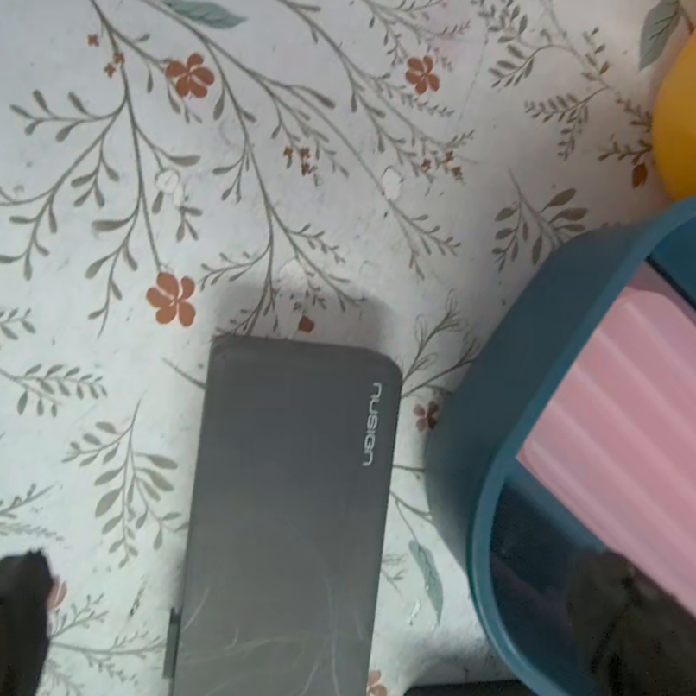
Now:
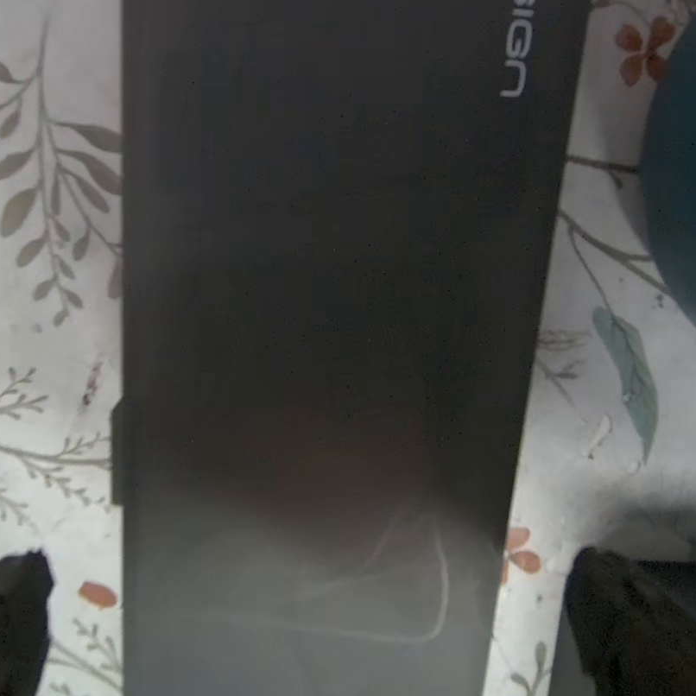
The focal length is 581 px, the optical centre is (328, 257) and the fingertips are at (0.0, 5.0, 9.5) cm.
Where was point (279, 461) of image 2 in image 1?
[250, 643]
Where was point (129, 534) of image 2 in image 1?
[171, 695]
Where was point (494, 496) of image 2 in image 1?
[362, 653]
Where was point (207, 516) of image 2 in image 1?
[217, 680]
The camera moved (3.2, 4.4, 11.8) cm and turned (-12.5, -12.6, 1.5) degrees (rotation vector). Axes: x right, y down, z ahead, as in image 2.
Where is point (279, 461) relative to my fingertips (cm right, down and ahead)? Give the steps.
Same point in image 1: (250, 643)
Lens distortion: small
Corrected for the turn = (250, 643) rotated by (12.5, 12.6, -1.5) degrees = (388, 480)
Parallax in x = 388 - 279 = 109 px
Pixels from centre = 388 - 328 = 60 px
Depth = (focal length * move right - pixels from centre * move ahead) / parallax = (581 * 3.2 - 60 * 11.8) / 109 = (1859.2 - 708) / 109 = 1151.2 / 109 = 10.6 cm
Right of the camera ~ -0.9 cm
Down from the camera ~ 3.5 cm
From the fingertips = (right, down, depth) - fingertips = (-0.9, 3.5, 10.6) - (0.0, 5.0, 9.5) = (-0.9, -1.5, 1.1) cm
Is that point where the fingertips would close? no
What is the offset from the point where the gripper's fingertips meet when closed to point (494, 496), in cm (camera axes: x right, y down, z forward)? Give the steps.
Same point in image 1: (362, 653)
Lens distortion: small
Corrected for the turn = (362, 653) rotated by (12.5, 12.6, -1.5) degrees = (491, 497)
Parallax in x = 491 - 494 = -3 px, too small to triangulate
Depth by eye ~ 11.3 cm
Right of the camera ~ 3.3 cm
Down from the camera ~ 4.4 cm
From the fingertips = (right, down, depth) - fingertips = (3.3, 4.4, 11.3) - (0.0, 5.0, 9.5) = (3.3, -0.6, 1.8) cm
Is that point where the fingertips would close? no
